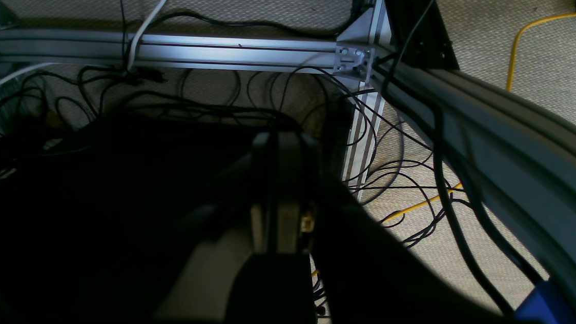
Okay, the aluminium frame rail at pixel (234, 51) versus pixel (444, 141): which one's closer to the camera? Pixel (444, 141).
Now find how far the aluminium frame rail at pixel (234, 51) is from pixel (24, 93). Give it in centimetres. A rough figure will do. About 48 cm.
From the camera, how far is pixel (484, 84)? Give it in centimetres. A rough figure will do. About 29 cm.
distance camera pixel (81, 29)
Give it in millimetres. About 523 mm.
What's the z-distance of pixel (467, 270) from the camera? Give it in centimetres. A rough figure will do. About 96 cm.
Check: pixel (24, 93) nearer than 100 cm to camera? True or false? True.
